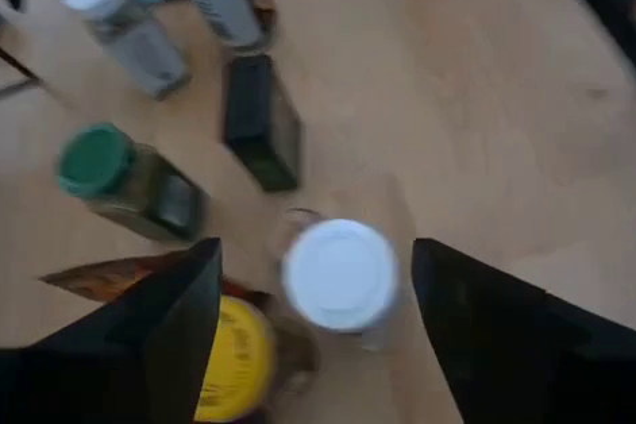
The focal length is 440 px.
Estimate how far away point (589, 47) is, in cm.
29.7
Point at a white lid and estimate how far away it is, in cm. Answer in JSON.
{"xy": [339, 262], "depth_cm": 17.6}
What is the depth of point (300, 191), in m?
0.314
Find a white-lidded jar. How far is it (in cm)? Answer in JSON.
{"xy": [127, 30], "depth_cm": 31.0}
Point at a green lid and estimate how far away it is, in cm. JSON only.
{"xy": [96, 158], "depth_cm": 23.5}
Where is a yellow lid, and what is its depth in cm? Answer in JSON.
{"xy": [238, 376], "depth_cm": 16.9}
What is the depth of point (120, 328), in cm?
6.3
